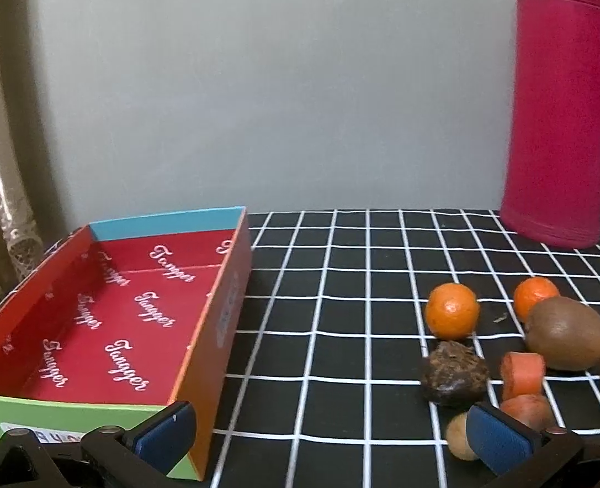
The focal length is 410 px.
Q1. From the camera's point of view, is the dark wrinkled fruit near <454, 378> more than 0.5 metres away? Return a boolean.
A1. False

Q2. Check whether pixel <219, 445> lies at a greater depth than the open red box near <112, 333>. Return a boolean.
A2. False

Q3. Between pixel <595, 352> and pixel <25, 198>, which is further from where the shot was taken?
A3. Pixel <25, 198>

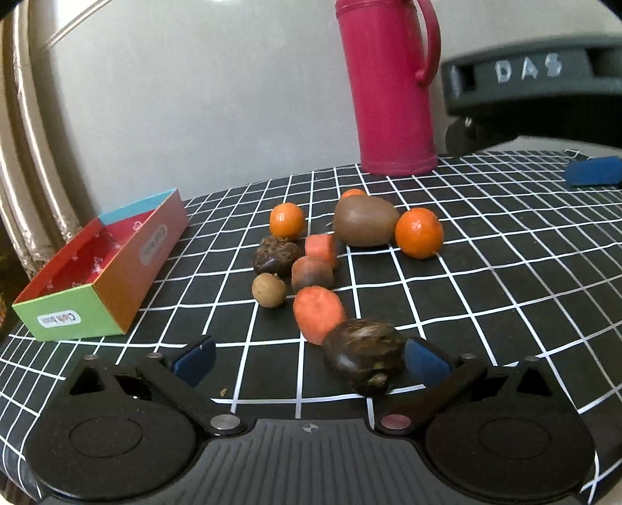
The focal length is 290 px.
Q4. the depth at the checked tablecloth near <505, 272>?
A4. 0.199 metres

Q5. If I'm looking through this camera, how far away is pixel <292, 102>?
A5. 0.467 metres

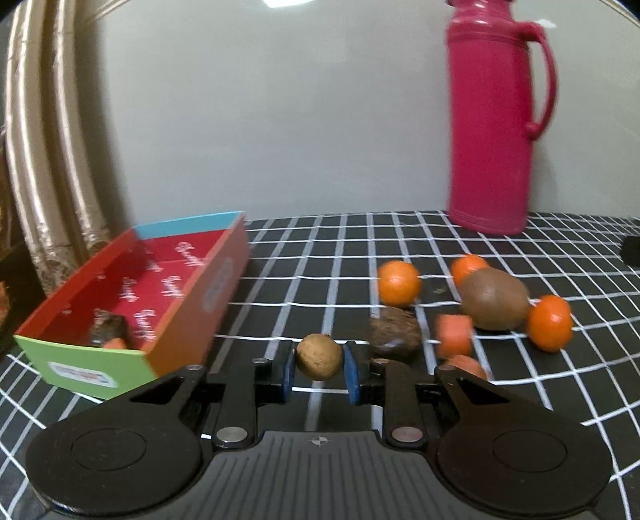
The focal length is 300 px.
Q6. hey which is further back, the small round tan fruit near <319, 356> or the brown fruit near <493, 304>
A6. The brown fruit

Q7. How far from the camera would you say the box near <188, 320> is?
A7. 0.188 metres

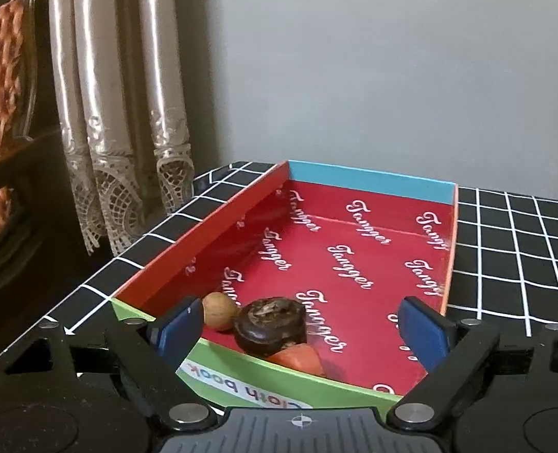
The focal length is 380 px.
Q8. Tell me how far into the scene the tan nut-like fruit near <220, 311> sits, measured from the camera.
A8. 0.237 metres

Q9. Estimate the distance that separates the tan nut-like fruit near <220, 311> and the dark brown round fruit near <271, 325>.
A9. 0.038 metres

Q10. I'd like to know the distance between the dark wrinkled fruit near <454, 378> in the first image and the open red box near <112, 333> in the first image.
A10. 0.256 metres

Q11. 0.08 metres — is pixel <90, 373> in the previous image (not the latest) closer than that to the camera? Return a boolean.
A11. False

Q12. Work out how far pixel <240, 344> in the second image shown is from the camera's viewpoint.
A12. 0.195 metres

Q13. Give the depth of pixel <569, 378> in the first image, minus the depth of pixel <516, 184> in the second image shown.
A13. -0.110 metres

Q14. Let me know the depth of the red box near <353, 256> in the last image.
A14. 0.324 metres

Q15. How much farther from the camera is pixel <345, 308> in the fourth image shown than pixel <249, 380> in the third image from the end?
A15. 0.100 metres

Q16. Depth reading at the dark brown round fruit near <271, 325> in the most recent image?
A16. 0.219 metres

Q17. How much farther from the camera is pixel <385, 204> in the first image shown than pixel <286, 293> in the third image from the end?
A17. 0.311 metres

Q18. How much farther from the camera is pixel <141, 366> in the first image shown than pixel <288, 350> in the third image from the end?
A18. 0.082 metres

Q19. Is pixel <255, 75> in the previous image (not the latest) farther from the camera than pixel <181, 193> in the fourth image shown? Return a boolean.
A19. False

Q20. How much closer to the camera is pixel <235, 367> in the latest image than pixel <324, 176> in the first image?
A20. 0.361 metres

